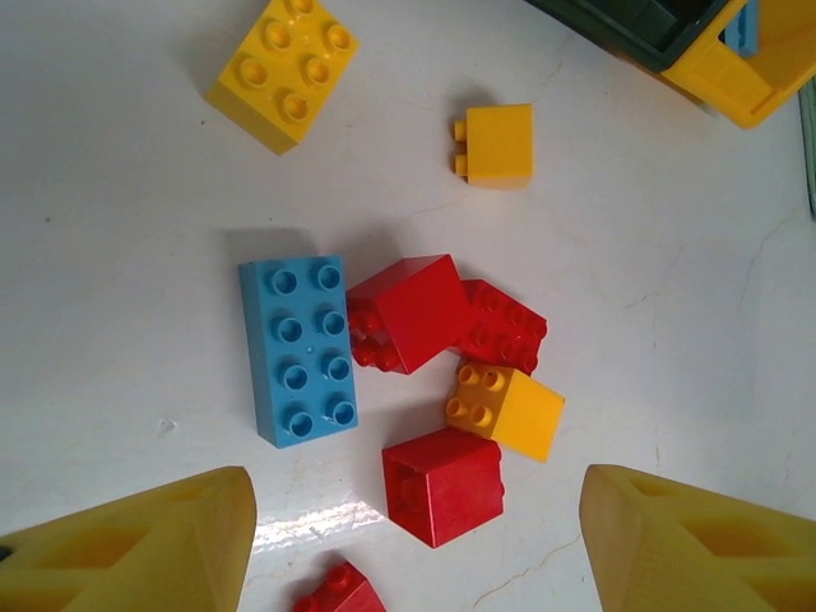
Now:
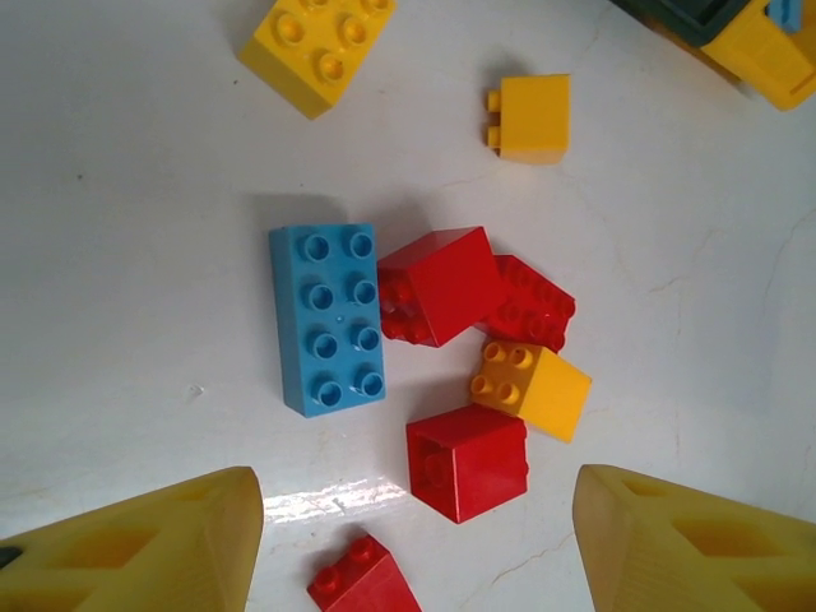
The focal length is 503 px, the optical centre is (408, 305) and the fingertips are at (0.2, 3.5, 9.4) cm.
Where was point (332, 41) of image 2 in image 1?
[296, 81]
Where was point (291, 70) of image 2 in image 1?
[256, 111]
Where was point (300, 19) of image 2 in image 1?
[263, 62]
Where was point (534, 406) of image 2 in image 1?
[508, 427]
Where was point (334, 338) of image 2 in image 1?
[304, 369]
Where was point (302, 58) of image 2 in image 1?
[267, 98]
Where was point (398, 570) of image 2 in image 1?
[376, 597]
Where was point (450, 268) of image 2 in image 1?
[418, 296]
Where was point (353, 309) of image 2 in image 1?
[323, 339]
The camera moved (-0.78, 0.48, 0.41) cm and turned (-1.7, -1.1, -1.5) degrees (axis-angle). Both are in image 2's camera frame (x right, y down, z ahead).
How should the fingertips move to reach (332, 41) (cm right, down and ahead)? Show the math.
In image 1: (296, 81)
Lens distortion: small
Corrected for the turn = (296, 81) rotated by (1.7, 1.1, 1.5) degrees = (311, 61)
Parallax in x = 311 - 332 = -21 px
Pixels from centre = 311 - 408 = -97 px
Depth = (focal length · move right - pixels from centre · move ahead) / parallax = (503 · (-0.78) - (-97) · 0.41) / (-21) = (-392.34 - (-39.77)) / (-21) = -352.57 / (-21) = 16.8 cm
Right of the camera = (x - centre x) · depth / focal length = (332 - 408) · 16.8 / 503 = -2.5 cm
Down from the camera = (y - centre y) · depth / focal length = (41 - 305) · 16.8 / 503 = -8.8 cm
Offset = (right, down, depth) - fingertips = (-2.5, -8.8, 16.8) - (0.2, 3.5, 9.4) = (-2.7, -12.3, 7.4) cm
Between the fingers? no
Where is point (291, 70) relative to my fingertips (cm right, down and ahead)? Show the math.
In image 1: (256, 111)
Lens distortion: small
Corrected for the turn = (256, 111) rotated by (1.7, 1.1, 1.5) degrees = (270, 91)
Parallax in x = 270 - 291 = -21 px
Pixels from centre = 270 - 408 = -138 px
Depth = (focal length · move right - pixels from centre · move ahead) / parallax = (503 · (-0.78) - (-138) · 0.41) / (-21) = (-392.34 - (-56.58)) / (-21) = -335.76 / (-21) = 16.0 cm
Right of the camera = (x - centre x) · depth / focal length = (291 - 408) · 16.0 / 503 = -3.7 cm
Down from the camera = (y - centre y) · depth / focal length = (70 - 305) · 16.0 / 503 = -7.5 cm
Offset = (right, down, depth) - fingertips = (-3.7, -7.5, 16.0) - (0.2, 3.5, 9.4) = (-3.9, -11.0, 6.6) cm
Between the fingers? no
